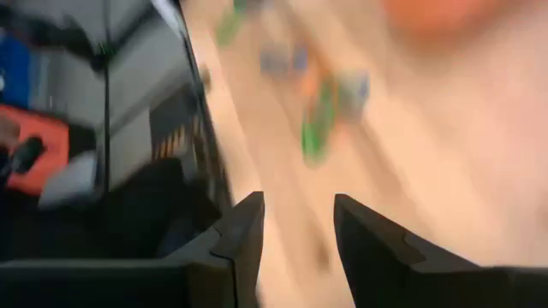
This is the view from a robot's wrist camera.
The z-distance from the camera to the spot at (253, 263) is 8 cm.
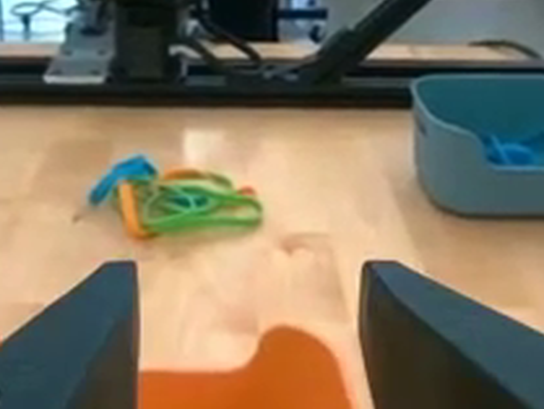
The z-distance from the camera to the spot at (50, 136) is 62 cm.
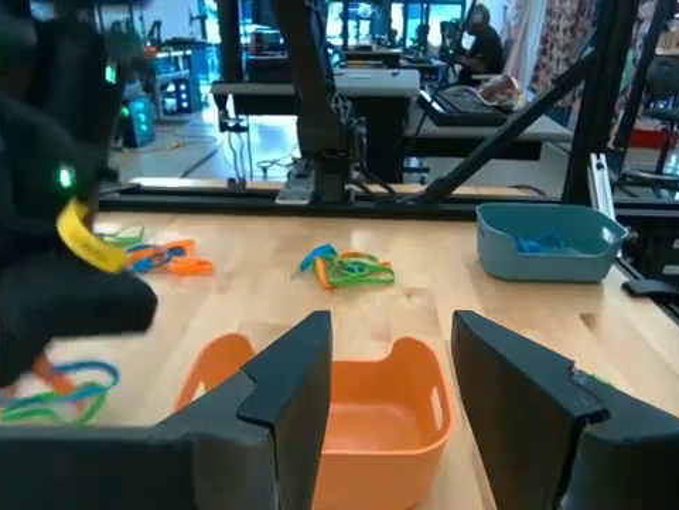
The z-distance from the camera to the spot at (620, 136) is 346 cm.
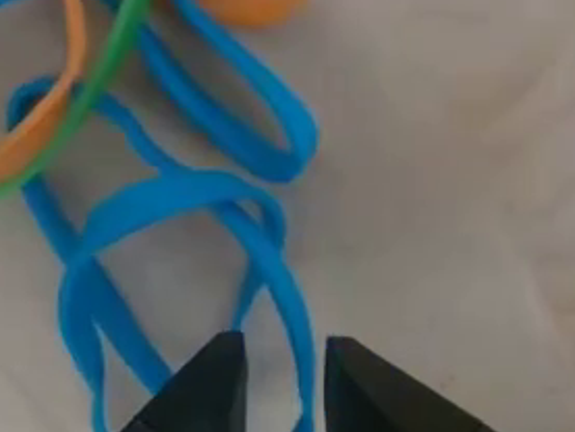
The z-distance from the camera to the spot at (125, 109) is 10 cm.
